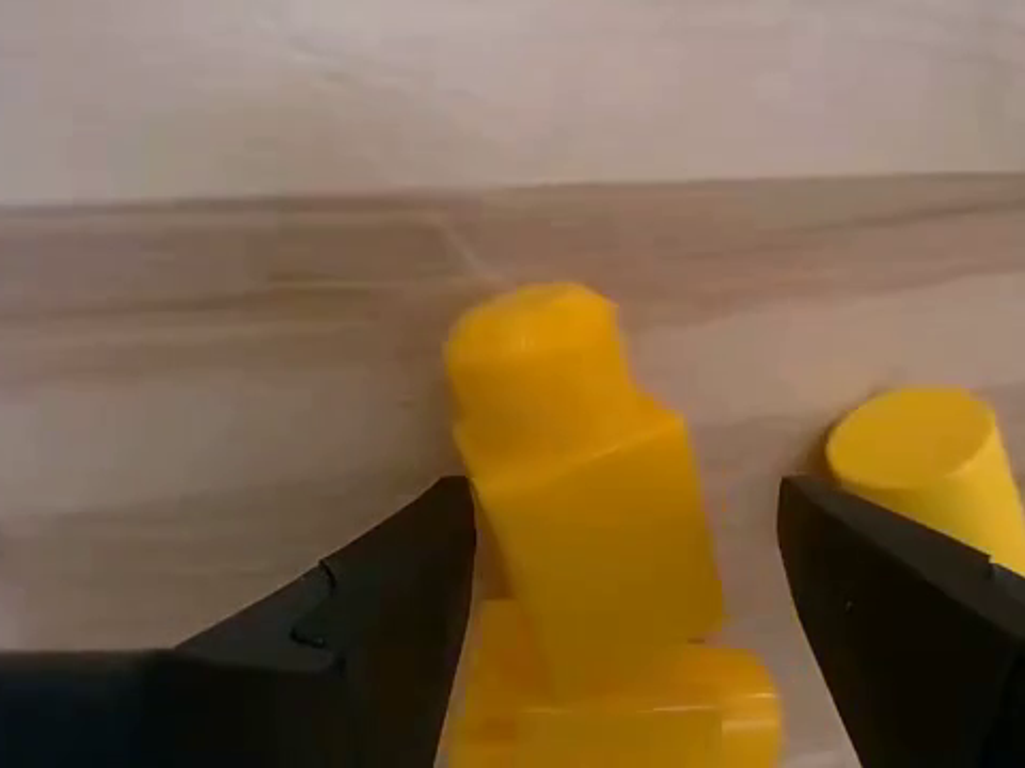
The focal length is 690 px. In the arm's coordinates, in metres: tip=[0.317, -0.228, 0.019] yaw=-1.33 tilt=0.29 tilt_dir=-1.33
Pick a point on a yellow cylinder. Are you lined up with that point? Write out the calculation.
Yellow cylinder: at (915, 446)
Where the gripper would land: (620, 511)
Offset right in the picture ≈ 0.062 m
Offset up in the picture ≈ 0.000 m
Picture right, in the arm's axes = (cos(yaw), sin(yaw)) = (cos(-1.33), sin(-1.33)) = (0.238, -0.971)
Picture up, in the arm's axes = (-sin(yaw), cos(yaw)) = (0.971, 0.238)
Move = offset right × picture right + offset up × picture up = 0.062 × (0.238, -0.971) + 0.000 × (0.971, 0.238) = (0.015, -0.060) m
Goal = tip + move = (0.317, -0.228) + (0.015, -0.060) = (0.332, -0.288) m
Length of the move = √(0.015² + (-0.060)²) = 0.062 m
Lined up (within 0.02 m)? 0.062 ≥ 0.02, so no
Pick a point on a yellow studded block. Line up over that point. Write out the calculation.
Yellow studded block: at (577, 455)
Where the gripper would land: (620, 511)
Offset right in the picture ≈ -0.009 m
Offset up in the picture ≈ 0.014 m
Picture right, in the arm's axes = (cos(yaw), sin(yaw)) = (cos(-1.33), sin(-1.33)) = (0.238, -0.971)
Picture up, in the arm's axes = (-sin(yaw), cos(yaw)) = (0.971, 0.238)
Move = offset right × picture right + offset up × picture up = -0.009 × (0.238, -0.971) + 0.014 × (0.971, 0.238) = (0.011, 0.012) m
Goal = tip + move = (0.317, -0.228) + (0.011, 0.012) = (0.328, -0.216) m
Length of the move = √(0.011² + 0.012²) = 0.016 m
Already lined up (within 0.02 m)? 0.016 < 0.02, so yes
